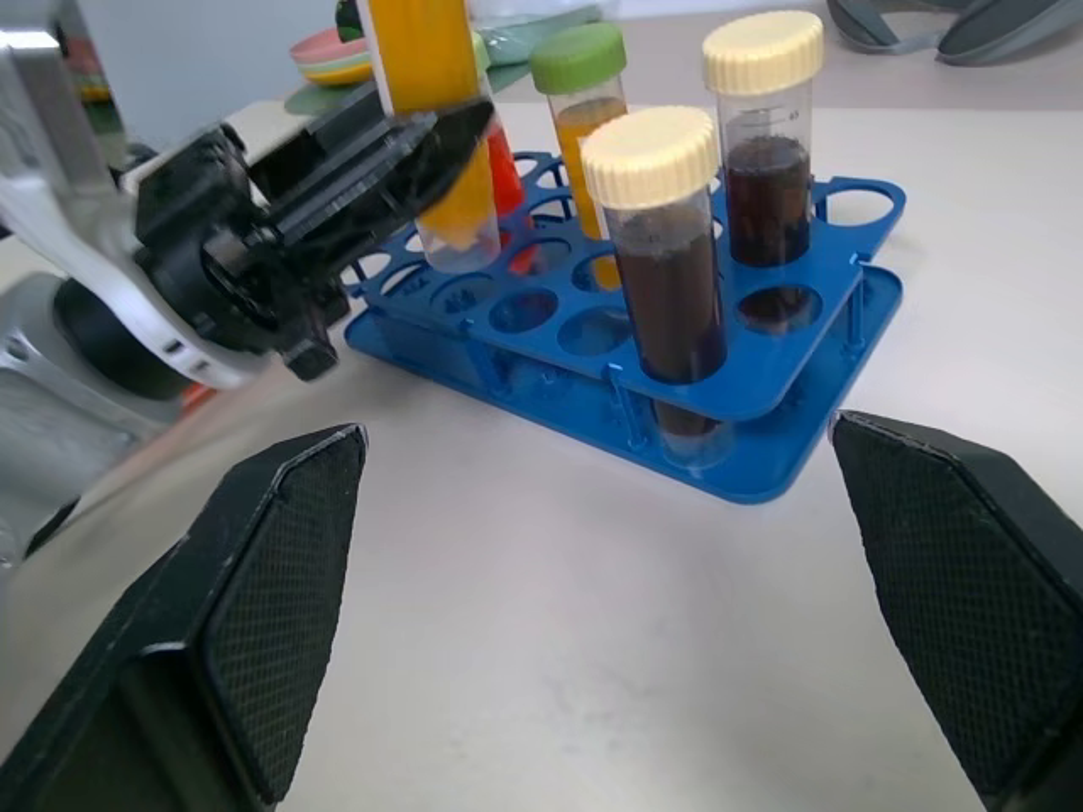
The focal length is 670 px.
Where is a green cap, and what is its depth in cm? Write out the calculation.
Pixel: (581, 58)
Endpoints: (531, 70), (623, 47)
Apparent size = √((623 - 531)² + (70 - 47)²) = 95 px
Real size ≈ 3.4 cm
Depth = focal length × real size / apparent size = 670 × 3.4 / 95 = 24.0 cm
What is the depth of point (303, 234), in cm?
18.8
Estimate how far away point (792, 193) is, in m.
0.22
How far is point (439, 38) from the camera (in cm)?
18.3
